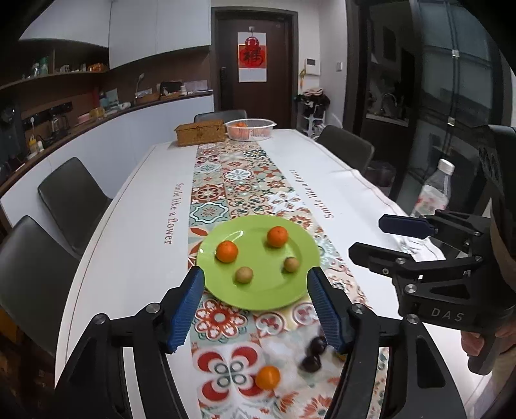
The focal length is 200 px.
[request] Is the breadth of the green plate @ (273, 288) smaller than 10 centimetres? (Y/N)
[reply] N.
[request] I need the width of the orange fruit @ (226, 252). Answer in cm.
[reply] About 3.8 centimetres.
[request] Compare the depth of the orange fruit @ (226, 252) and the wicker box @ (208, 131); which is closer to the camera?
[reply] The orange fruit.
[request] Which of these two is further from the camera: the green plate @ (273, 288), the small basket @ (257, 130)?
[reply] The small basket.
